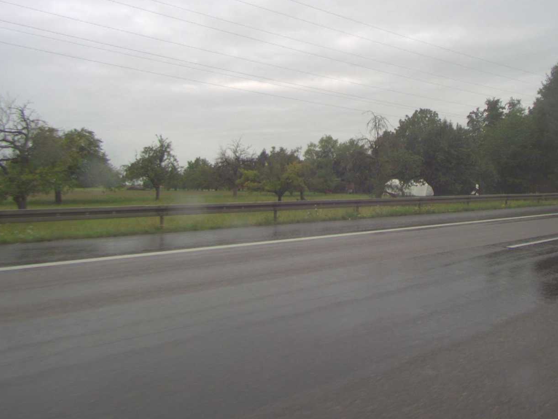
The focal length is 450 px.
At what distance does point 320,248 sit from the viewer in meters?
9.76

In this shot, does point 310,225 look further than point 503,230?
Yes

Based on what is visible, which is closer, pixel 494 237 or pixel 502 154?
pixel 494 237

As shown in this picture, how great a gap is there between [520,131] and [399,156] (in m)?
20.0

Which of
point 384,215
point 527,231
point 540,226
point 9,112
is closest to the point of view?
point 527,231

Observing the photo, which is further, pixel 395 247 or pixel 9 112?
pixel 9 112

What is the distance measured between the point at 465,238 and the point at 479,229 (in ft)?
8.07

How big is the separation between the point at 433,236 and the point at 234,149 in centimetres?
4712

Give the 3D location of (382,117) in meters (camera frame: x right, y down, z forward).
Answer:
(10.39, -8.77, 44.08)

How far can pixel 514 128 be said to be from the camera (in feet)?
173

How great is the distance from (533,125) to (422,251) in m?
52.0

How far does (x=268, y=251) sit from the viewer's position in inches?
365

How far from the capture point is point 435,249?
9.31 meters

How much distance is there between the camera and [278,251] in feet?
30.5

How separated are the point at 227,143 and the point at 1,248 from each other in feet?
163

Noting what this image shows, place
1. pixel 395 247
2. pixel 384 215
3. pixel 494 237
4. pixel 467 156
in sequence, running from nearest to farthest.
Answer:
pixel 395 247
pixel 494 237
pixel 384 215
pixel 467 156

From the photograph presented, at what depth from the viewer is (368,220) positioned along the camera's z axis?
16.0 metres

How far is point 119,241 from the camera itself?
1117cm

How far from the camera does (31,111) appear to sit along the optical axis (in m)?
27.1

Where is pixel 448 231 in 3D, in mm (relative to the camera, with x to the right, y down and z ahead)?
(4826, 610, 12510)

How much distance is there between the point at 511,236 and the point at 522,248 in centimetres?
251

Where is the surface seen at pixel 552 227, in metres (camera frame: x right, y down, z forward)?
(8.62, 0.56, 13.50)

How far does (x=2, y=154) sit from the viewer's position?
2760 cm
